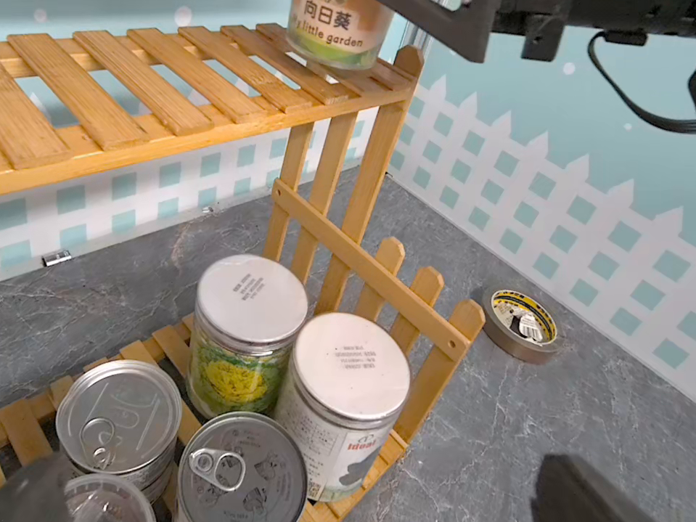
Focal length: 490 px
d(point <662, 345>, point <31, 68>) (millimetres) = 771
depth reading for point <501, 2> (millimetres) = 196
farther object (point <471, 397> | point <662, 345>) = point <662, 345>
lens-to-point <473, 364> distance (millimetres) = 561
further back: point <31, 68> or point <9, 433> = point <9, 433>
